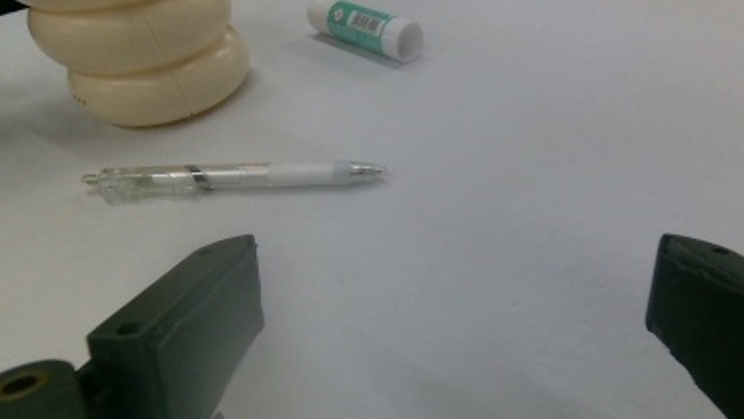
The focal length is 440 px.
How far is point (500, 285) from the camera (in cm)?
15.5
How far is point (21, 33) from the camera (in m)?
0.390
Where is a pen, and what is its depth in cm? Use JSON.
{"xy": [123, 183], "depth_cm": 20.6}
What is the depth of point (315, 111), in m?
0.251
